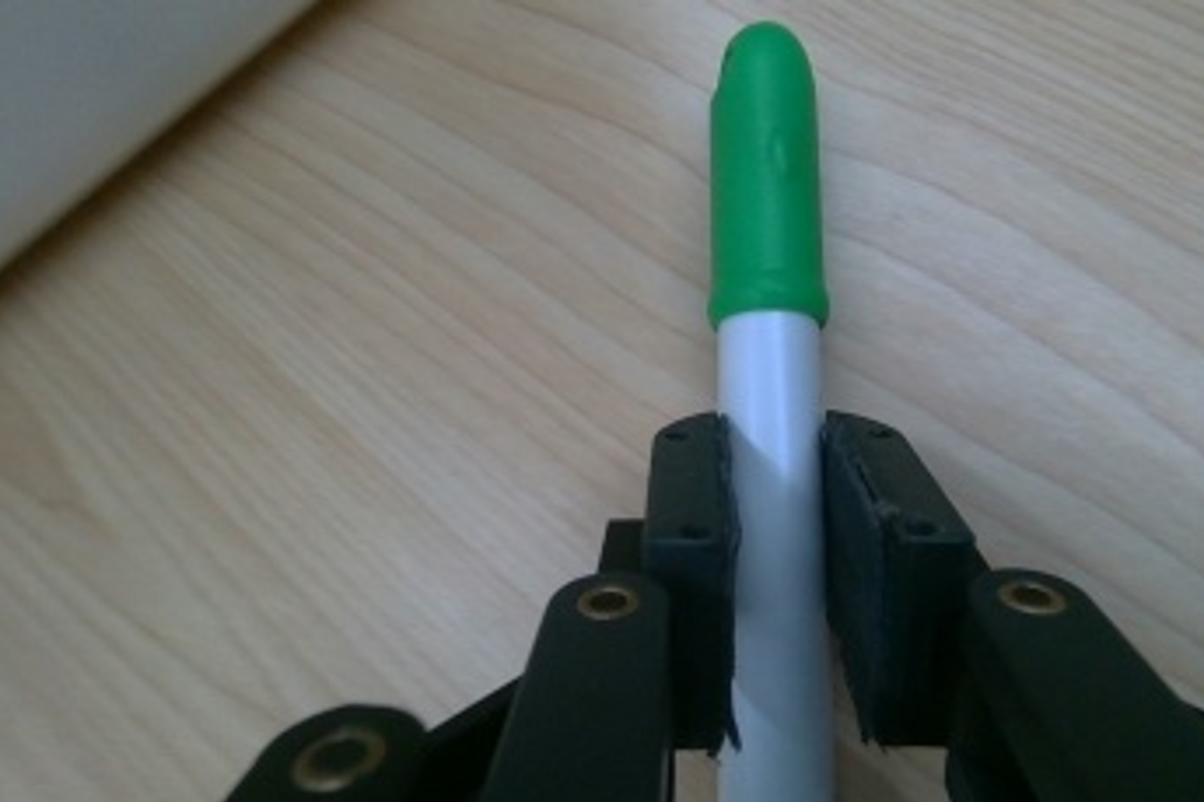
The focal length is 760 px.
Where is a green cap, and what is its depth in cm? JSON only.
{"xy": [764, 155], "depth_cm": 9.6}
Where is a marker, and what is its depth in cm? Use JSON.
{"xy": [764, 309], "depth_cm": 9.3}
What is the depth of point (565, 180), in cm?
12.9
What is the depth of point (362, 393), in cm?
12.4
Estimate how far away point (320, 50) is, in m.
0.139
